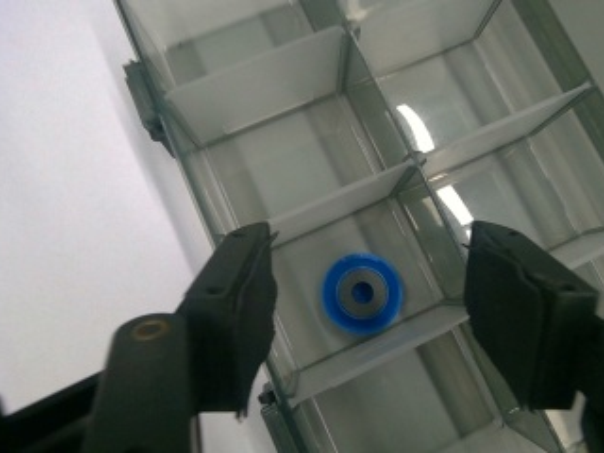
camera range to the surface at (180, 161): 12.5 cm
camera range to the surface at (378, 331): 15.0 cm
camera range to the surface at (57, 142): 17.0 cm
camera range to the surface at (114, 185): 16.7 cm
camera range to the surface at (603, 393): 5.7 cm
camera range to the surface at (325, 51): 13.7 cm
